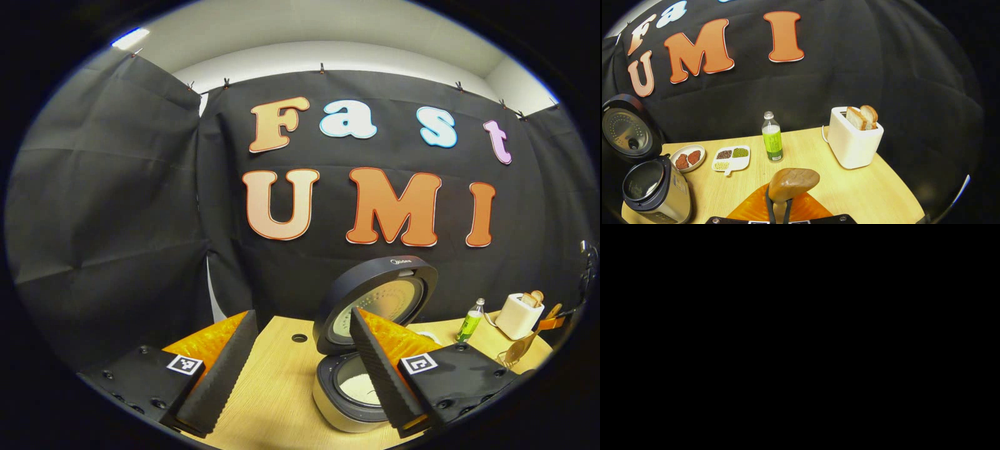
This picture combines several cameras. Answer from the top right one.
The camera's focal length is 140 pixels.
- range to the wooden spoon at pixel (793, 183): 84 millimetres
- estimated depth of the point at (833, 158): 472 millimetres
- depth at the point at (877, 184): 321 millimetres
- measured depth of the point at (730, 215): 61 millimetres
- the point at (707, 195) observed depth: 277 millimetres
